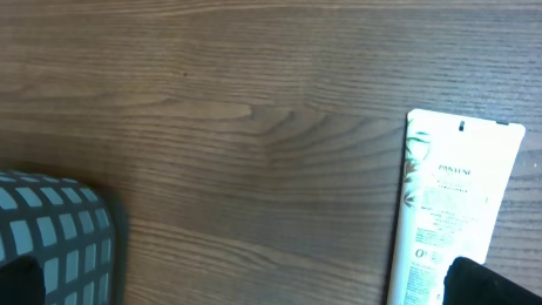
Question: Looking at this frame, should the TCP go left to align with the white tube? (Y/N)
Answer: N

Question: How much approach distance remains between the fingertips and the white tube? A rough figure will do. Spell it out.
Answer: Eighteen centimetres

